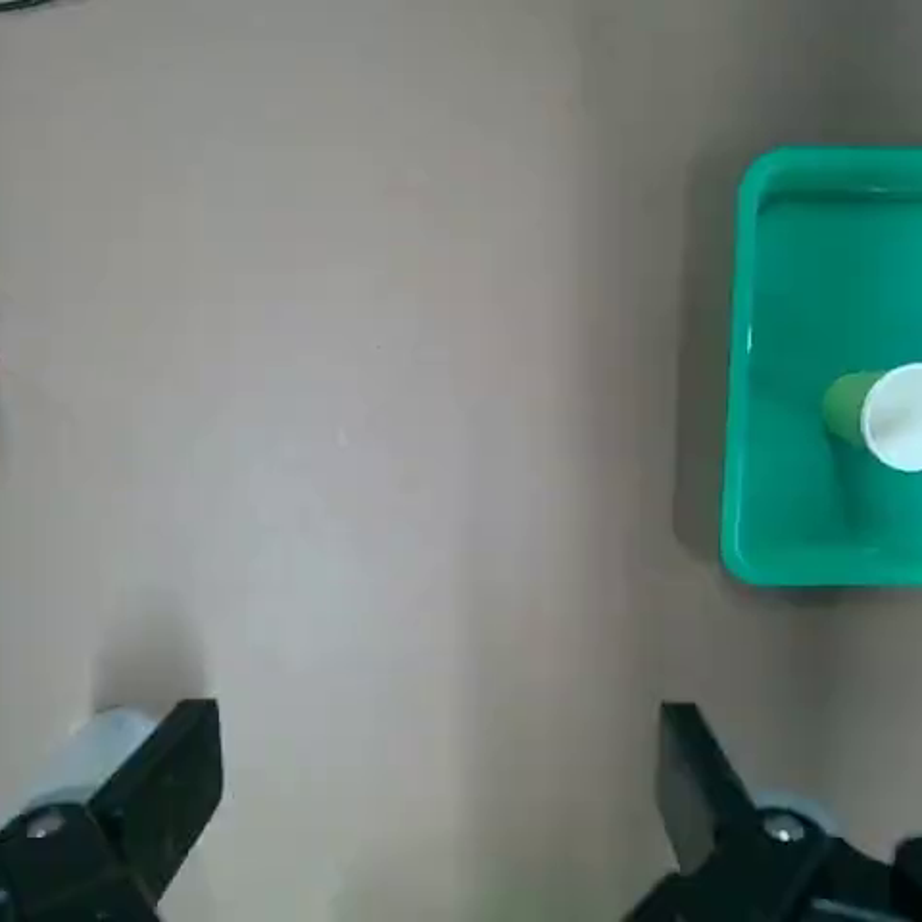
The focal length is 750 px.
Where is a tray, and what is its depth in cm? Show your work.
Pixel: (786, 540)
Endpoints: (893, 586), (916, 148)
Size in pixels = sqrt((916 - 893)^2 + (586 - 148)^2) = 439 px
True size ≈ 33.6 cm
Depth = focal length * true size / size in pixels = 750 * 33.6 / 439 = 57.4 cm
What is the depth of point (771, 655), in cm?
63.6
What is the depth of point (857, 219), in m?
0.578
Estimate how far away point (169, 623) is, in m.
0.626
